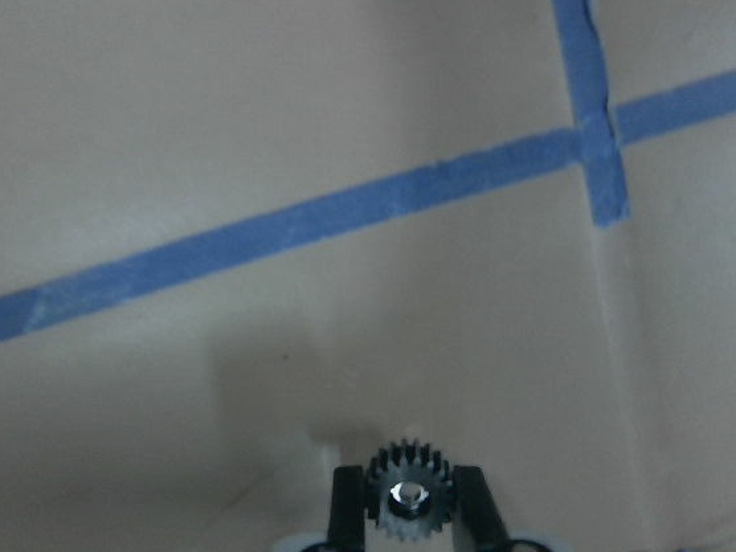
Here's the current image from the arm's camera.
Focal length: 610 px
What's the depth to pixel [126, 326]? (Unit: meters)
0.147
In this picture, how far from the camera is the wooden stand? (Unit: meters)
no wooden stand visible
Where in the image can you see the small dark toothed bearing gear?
[407, 498]
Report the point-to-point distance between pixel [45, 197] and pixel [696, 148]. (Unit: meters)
0.157
